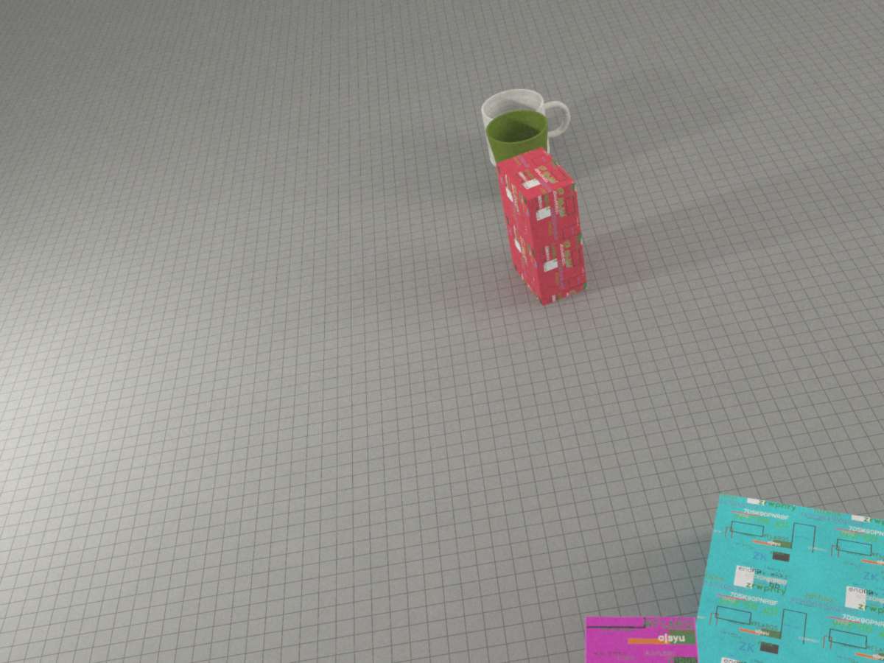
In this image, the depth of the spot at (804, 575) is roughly 31.3 inches.
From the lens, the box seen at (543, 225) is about 43.7 inches away.
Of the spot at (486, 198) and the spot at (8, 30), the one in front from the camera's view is the spot at (486, 198).
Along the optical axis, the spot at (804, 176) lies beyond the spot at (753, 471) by 13.0 inches.
